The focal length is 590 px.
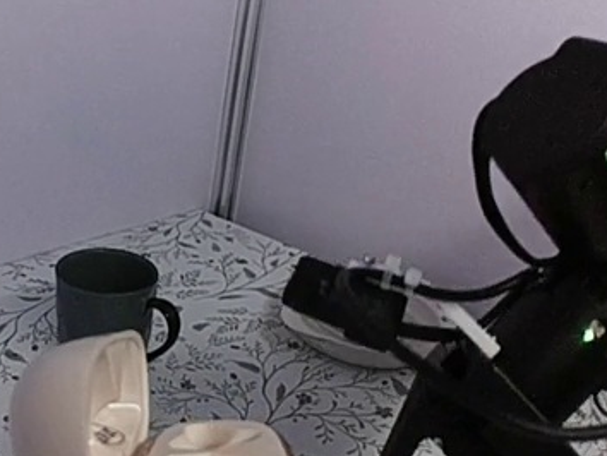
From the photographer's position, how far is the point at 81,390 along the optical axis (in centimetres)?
6.4

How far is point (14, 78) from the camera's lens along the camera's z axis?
56.2 cm

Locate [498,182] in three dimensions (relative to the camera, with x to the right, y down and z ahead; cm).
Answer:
(25.2, -5.9, 73.0)

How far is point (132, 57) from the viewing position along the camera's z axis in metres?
0.703

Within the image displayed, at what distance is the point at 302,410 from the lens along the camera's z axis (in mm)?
498

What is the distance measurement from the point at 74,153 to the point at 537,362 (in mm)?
601

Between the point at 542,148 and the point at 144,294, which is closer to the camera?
the point at 542,148

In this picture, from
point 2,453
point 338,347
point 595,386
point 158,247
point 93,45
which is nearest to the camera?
point 595,386

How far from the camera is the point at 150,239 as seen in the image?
2.566ft

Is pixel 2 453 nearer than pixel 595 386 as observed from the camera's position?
No

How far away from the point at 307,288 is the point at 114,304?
0.249 meters

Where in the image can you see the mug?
(103, 295)

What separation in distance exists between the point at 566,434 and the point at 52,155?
24.30 inches

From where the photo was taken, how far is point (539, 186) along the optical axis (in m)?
0.199

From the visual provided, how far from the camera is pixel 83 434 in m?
0.062

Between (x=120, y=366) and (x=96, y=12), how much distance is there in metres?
0.640

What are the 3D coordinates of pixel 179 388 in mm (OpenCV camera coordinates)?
(-107, 141, 491)

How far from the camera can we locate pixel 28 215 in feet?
2.093
